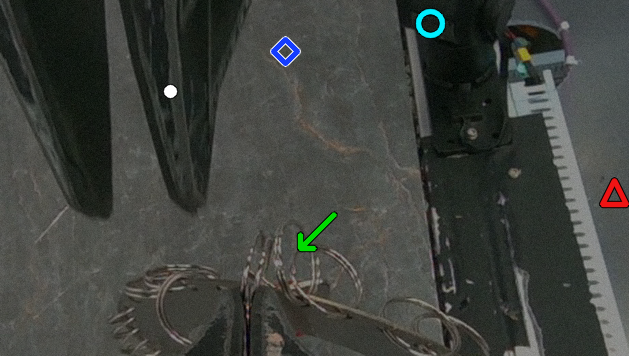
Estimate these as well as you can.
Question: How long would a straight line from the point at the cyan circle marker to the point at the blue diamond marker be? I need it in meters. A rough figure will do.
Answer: 0.22m

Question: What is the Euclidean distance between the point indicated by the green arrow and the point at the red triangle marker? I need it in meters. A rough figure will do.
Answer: 0.27m

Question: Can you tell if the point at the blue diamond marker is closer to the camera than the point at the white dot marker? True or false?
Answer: False

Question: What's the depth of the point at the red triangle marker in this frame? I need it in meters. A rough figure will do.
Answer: 0.52m

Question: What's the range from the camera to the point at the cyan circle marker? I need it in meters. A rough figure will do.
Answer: 0.51m

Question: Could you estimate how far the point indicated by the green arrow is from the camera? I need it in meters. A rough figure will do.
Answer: 0.53m

